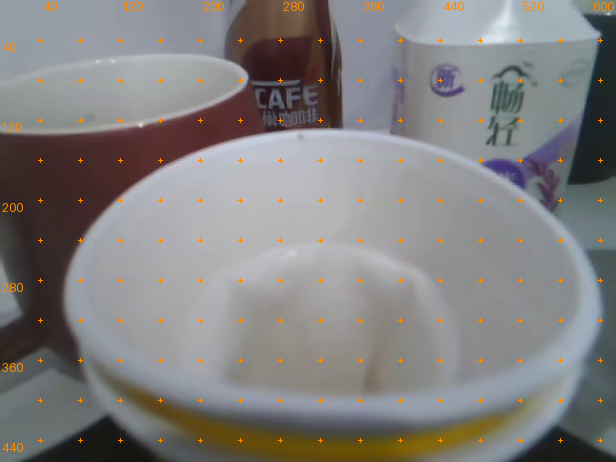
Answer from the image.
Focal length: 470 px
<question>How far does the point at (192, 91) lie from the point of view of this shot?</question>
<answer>16.6 centimeters</answer>
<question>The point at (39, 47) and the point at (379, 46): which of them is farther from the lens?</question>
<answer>The point at (379, 46)</answer>
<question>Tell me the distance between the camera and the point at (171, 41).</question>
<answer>29.0 centimeters</answer>
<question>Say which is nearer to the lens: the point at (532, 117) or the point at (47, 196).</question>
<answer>The point at (47, 196)</answer>
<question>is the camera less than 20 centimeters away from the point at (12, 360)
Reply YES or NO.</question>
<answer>YES</answer>
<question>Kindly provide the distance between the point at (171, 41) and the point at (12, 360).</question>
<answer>20.9 centimeters</answer>
